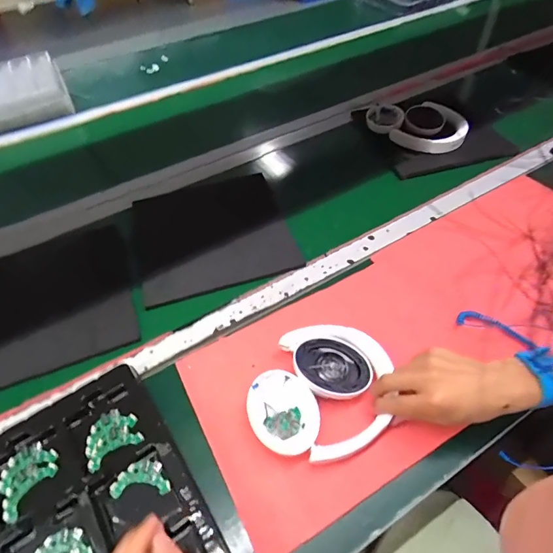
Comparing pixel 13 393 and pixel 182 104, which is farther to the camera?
pixel 182 104

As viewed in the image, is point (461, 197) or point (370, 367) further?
point (461, 197)

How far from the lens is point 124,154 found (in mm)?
1105

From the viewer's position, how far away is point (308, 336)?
50.2 centimetres

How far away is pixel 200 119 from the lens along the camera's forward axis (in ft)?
3.601

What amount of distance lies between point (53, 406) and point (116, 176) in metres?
0.847

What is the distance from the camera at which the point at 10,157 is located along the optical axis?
0.970 meters

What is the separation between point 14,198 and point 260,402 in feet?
3.167

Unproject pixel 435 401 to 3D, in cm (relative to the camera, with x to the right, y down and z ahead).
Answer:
(16.3, 12.7, 39.5)

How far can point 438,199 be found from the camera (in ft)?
2.356

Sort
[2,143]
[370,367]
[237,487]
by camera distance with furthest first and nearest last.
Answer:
1. [2,143]
2. [370,367]
3. [237,487]

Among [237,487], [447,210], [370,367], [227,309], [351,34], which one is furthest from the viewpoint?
[351,34]

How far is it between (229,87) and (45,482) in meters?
0.973

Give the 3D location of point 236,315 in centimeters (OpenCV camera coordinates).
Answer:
(-5.9, 5.8, 57.3)

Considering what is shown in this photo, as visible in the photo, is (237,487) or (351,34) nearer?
(237,487)

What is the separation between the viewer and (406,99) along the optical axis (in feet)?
3.288

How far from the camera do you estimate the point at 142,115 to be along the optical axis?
103.7 cm

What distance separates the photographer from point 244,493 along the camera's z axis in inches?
16.62

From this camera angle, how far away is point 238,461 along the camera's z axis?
444 mm

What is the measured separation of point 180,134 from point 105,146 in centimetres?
21.2

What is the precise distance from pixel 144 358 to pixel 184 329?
6.7cm

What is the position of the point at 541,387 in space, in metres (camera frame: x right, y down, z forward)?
(0.274, 0.114, 0.400)

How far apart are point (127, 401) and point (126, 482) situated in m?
0.090
